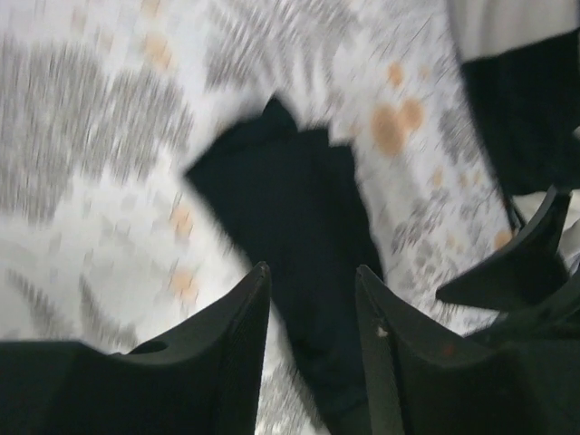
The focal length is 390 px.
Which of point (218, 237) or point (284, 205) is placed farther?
point (284, 205)

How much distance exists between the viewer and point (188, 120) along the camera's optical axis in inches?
9.15

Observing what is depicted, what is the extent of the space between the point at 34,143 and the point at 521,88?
0.40 meters

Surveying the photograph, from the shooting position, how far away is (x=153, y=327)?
0.697ft

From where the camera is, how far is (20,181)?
185 mm

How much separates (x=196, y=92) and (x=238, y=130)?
33 mm

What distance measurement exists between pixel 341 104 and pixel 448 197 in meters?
0.16

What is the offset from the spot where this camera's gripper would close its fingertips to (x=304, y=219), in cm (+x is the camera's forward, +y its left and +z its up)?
(12.2, -0.1, 1.9)

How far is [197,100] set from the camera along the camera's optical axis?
23.6 cm

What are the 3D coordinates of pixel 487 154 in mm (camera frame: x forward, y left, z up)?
(429, -226, 72)

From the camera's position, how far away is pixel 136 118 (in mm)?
216

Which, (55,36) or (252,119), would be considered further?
(252,119)

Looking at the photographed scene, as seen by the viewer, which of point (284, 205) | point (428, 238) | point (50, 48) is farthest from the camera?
point (428, 238)

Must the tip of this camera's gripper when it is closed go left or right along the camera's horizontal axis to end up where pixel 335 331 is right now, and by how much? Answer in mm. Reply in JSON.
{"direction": "right", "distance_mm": 23}

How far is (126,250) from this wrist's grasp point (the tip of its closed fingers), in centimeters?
11.1

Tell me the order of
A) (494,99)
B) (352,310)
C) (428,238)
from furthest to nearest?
(494,99)
(428,238)
(352,310)

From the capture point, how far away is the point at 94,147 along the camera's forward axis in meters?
0.20

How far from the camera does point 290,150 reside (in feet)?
0.89

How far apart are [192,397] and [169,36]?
222 mm

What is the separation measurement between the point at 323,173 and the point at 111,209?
144 mm

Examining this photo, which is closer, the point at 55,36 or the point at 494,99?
the point at 55,36

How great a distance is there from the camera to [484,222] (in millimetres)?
416

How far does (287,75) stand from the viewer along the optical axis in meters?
0.28

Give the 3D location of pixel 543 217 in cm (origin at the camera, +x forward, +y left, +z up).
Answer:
(25.4, -17.4, 0.0)

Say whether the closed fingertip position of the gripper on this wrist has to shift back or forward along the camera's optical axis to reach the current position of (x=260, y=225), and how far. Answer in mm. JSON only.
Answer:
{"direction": "forward", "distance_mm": 104}

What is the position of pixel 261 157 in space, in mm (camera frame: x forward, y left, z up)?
(256, 18, 39)

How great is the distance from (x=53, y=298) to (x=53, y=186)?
5.3cm
